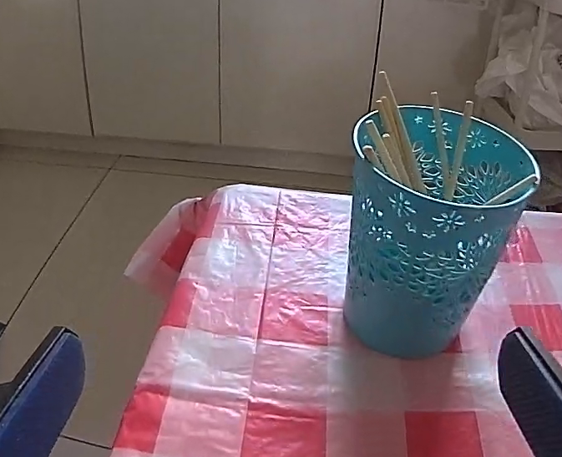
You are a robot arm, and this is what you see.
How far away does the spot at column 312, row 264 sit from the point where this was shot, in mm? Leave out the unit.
467
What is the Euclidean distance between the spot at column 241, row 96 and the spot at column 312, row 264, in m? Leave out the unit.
0.865
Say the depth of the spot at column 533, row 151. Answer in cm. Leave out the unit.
105.5
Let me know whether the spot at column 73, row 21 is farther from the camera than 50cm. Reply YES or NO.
YES
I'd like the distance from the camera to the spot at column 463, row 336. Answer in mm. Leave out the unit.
405
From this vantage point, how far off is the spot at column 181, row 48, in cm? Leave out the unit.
117.8
